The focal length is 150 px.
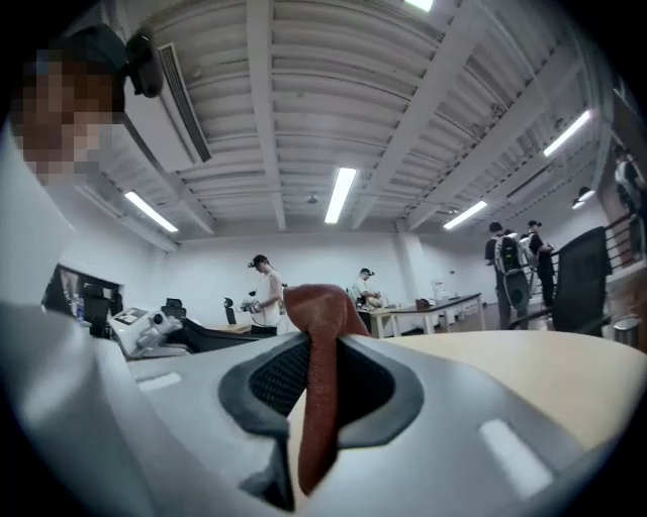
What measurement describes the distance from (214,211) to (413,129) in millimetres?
3967

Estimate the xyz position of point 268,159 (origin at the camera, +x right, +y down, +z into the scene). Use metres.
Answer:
(-0.760, -1.352, 1.778)

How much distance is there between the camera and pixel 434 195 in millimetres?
2805

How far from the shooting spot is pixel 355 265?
3.54 metres

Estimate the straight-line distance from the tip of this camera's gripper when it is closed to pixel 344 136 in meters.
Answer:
2.42

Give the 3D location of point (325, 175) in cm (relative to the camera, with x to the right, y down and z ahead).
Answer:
(0.5, -144.7, 244.0)

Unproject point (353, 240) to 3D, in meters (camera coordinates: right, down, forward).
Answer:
(0.709, -0.447, 3.726)

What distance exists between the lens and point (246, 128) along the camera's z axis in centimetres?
147.1

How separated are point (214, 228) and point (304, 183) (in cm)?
254.8

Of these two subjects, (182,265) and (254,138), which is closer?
(254,138)

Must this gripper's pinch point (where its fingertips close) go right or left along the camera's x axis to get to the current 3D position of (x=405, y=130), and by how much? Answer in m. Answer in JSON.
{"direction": "right", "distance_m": 1.075}

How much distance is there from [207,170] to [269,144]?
1267 mm

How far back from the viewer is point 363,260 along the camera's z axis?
3.61m

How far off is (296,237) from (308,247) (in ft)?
1.25

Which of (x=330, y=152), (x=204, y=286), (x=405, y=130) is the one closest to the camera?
(x=405, y=130)

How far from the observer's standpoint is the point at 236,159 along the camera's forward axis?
1878 millimetres

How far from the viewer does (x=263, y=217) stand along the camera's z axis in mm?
3479

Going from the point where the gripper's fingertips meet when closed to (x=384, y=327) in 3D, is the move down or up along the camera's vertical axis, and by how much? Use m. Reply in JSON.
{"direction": "down", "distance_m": 1.469}

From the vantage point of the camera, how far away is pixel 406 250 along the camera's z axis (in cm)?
360.9

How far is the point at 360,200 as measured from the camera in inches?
123.09

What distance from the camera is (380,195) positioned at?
2.51 m

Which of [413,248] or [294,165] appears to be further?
[413,248]

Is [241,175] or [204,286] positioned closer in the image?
[241,175]

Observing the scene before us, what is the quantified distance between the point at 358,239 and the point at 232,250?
306.7 cm

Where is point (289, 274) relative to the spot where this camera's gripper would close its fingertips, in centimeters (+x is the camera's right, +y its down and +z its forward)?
(-76.0, 28.3, 317.2)

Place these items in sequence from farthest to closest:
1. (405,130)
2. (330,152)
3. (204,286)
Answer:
(204,286), (330,152), (405,130)

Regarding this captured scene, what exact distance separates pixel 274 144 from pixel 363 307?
9.493ft
